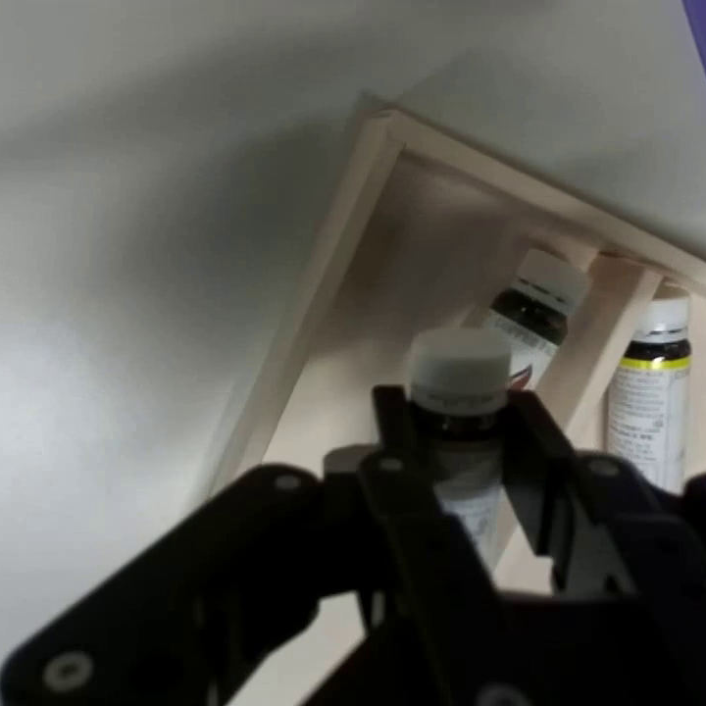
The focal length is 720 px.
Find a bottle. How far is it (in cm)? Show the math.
Position in the image: (531, 307)
Endpoints: (495, 298), (563, 340)
Size in pixels = √((563 - 495)² + (340 - 298)²) = 80 px
Real size ≈ 2.3 cm
Depth = focal length · real size / size in pixels = 720 · 2.3 / 80 = 20.7 cm
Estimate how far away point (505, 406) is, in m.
0.16
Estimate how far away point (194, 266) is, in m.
0.21
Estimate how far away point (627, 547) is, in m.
0.10
